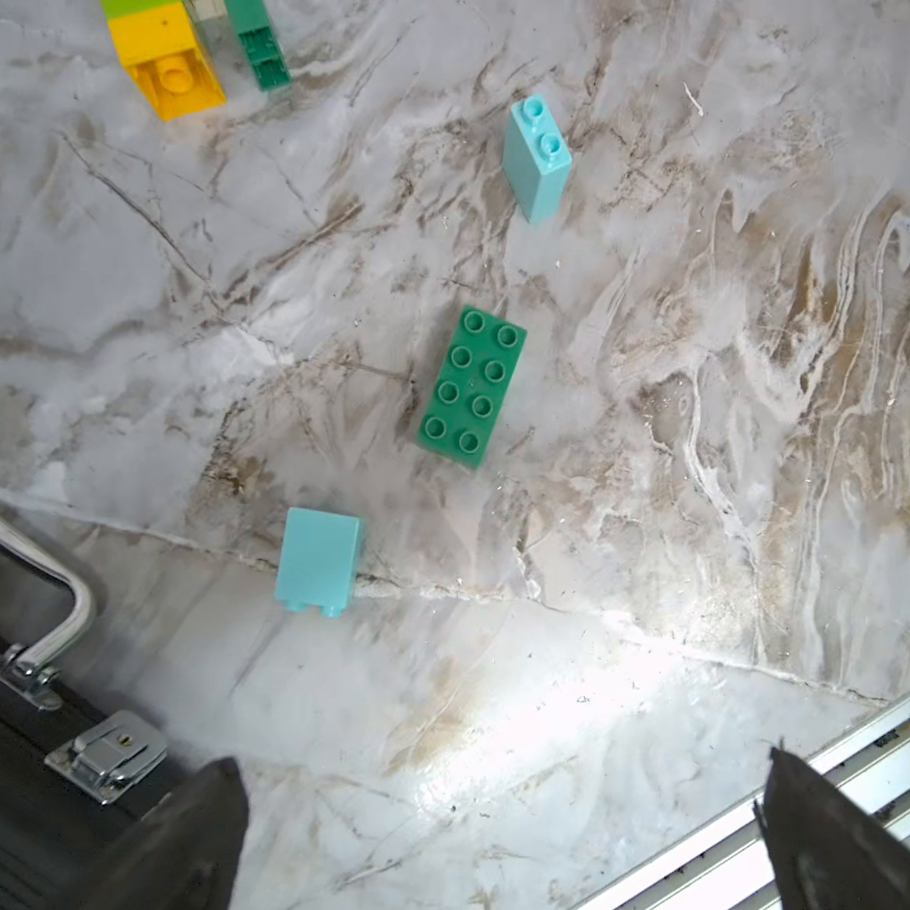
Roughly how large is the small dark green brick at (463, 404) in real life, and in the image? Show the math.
True size: about 6.4 cm
Edges: (445, 455), (495, 317)
Apparent size = sqrt((495 - 445)^2 + (455 - 317)^2) = 147 px
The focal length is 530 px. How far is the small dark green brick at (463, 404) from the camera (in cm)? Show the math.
Depth = focal length * true size / apparent size = 530 * 6.4 / 147 = 23.1 cm
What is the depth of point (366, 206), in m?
0.258
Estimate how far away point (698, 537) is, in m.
0.265
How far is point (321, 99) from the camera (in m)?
0.258
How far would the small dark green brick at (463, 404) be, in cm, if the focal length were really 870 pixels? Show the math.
Depth = focal length * true size / apparent size = 870 * 6.4 / 147 = 37.9 cm
